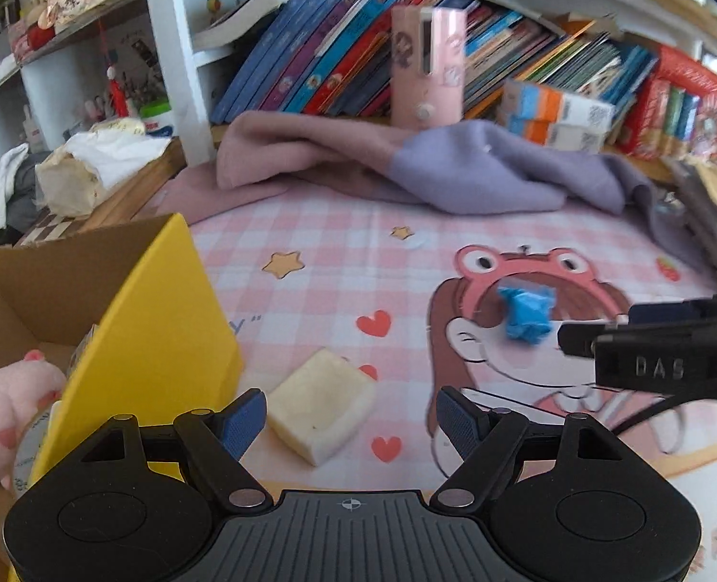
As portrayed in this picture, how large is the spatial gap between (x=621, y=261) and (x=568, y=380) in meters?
0.181

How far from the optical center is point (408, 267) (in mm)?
293

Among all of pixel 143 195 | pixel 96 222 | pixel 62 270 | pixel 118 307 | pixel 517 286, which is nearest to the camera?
pixel 118 307

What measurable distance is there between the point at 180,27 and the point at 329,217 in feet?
1.038

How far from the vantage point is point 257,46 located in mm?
399

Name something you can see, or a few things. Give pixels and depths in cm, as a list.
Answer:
- white bag [94, 169]: 24.3 cm
- yellow cardboard box [152, 322]: 12.7 cm
- cream block [321, 409]: 17.6 cm

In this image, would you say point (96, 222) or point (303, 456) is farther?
point (96, 222)

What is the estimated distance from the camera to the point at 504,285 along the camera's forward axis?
0.275 metres

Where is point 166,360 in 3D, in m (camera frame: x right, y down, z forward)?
(-0.084, 0.029, 0.137)

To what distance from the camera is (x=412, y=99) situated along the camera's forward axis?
1.189 feet

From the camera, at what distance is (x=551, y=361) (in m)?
0.221

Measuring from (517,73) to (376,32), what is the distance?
19.1cm

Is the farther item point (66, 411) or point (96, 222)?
point (96, 222)

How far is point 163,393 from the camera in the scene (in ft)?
0.434

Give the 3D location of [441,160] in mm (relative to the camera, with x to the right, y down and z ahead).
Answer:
(78, -123, 313)

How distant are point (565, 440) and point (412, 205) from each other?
31.3 cm

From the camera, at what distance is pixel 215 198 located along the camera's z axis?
1.147 feet

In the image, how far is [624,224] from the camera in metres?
0.343
